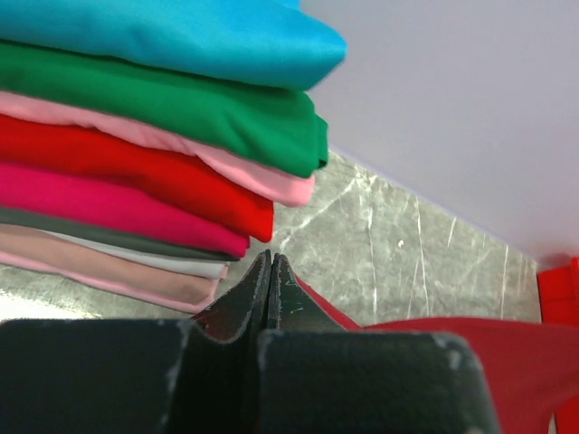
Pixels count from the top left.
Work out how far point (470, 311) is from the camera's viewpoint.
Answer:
539 millimeters
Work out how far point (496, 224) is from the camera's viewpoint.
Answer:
599 millimeters
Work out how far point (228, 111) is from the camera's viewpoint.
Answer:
192 millimeters
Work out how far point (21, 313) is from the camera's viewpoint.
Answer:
263 millimeters
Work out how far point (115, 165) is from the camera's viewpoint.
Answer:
207 millimeters
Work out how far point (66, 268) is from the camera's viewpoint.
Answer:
261 millimeters
